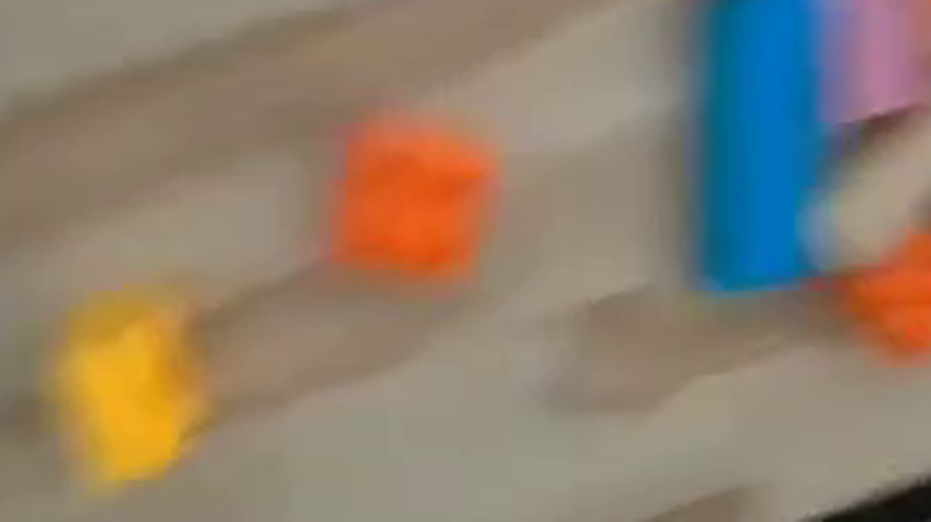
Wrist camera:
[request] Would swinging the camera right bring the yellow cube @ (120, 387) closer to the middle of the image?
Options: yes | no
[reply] no
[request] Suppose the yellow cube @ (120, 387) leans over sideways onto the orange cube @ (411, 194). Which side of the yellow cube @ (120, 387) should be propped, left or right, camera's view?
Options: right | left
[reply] right
